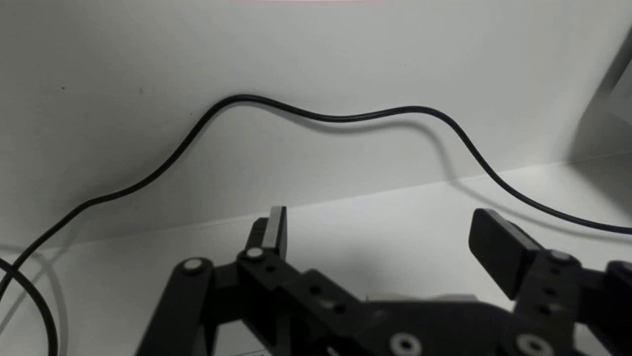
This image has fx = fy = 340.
What is the depth value of pixel <391, 208>?
(A) 26.1cm
(B) 42.9cm
-> B
Is pixel <453, 224> further away from the camera than pixel <294, 60>?
(A) No
(B) Yes
-> B
How far is pixel <294, 60> away from pixel <629, 95>?
(A) 38.1cm
(B) 19.4cm
-> A
Check if pixel <530, 121> is closer to camera than pixel <140, 55>.
(A) No
(B) Yes
-> A
Work out how far pixel <629, 95> is from the camera's viewpoint.
(A) 11.8cm
(B) 21.2cm
(C) 38.1cm
(D) 68.5cm
-> C
Give me the range from the camera to pixel <379, 251>.
(A) 20.3cm
(B) 38.4cm
-> B
Tell me the distance between pixel <530, 121> and pixel <391, 208>.
(A) 10.9cm
(B) 20.0cm
-> B
Estimate how far pixel <140, 55> lies from pixel <379, 251> in the physical scene.
(A) 30.5cm
(B) 62.9cm
-> A
